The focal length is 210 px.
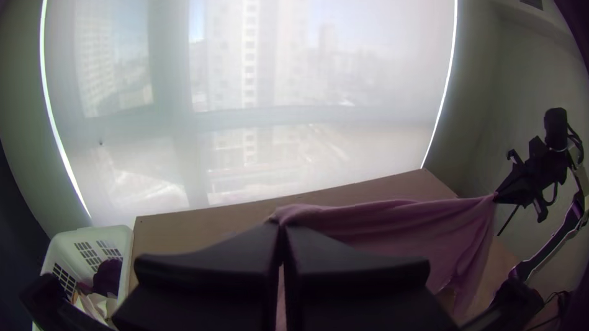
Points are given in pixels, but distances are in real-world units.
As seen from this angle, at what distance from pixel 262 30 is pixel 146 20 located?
384 mm

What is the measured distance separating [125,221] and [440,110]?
69.78 inches

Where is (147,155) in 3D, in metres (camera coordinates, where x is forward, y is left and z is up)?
(0.653, 0.538, 0.041)

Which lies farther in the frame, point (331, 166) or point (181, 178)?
point (331, 166)

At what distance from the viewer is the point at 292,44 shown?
25.32 inches

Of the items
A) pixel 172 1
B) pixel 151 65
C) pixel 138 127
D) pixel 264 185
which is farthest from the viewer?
pixel 264 185

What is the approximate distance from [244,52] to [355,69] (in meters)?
0.431

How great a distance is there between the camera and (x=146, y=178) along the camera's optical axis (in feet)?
2.270

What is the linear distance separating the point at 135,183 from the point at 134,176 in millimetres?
33

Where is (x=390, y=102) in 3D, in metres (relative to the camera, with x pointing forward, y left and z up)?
(0.892, -0.444, 0.290)

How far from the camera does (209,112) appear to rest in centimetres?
67.3

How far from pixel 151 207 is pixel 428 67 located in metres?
1.470

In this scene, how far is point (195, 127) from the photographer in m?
0.681

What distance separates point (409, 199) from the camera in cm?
71.0

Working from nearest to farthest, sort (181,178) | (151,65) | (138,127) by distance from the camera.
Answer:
(151,65) < (138,127) < (181,178)

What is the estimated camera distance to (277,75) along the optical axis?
68.6 cm

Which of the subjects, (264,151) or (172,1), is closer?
(172,1)

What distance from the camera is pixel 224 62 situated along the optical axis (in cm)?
60.5

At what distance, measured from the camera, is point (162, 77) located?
0.548m

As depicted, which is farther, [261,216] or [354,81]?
[354,81]

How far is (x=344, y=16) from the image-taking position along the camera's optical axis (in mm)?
629

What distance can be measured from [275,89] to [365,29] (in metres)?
0.434

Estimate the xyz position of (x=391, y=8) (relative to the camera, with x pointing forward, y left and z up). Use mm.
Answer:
(643, -417, 652)
